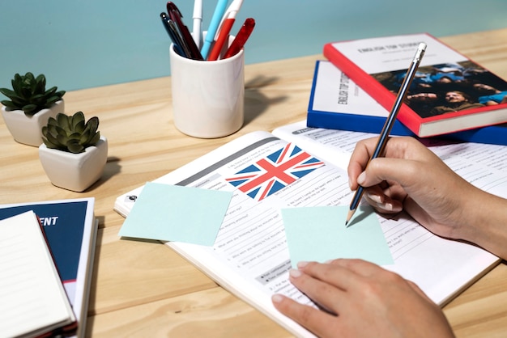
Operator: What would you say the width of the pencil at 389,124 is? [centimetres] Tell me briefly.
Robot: 0.7cm, roughly.
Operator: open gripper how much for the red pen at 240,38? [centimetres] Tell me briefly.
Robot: That'd be about 1.0cm.
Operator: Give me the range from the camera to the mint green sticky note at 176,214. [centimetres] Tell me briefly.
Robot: Around 70.3cm.
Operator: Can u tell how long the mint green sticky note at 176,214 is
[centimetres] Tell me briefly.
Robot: That's around 8.4cm.
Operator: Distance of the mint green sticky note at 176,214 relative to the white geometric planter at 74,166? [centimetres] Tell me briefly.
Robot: Straight line: 10.0cm.
